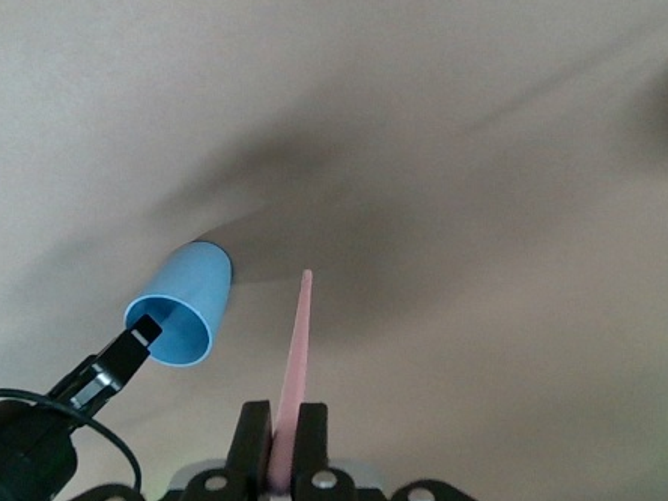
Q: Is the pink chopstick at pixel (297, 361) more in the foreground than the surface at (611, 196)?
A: yes
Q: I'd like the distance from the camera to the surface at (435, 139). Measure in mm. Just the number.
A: 473
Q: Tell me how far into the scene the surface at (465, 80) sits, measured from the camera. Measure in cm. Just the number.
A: 44.3
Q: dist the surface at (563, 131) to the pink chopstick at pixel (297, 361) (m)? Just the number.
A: 0.346
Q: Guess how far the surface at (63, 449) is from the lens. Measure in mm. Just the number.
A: 369
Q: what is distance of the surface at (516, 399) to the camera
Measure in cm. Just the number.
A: 62.8
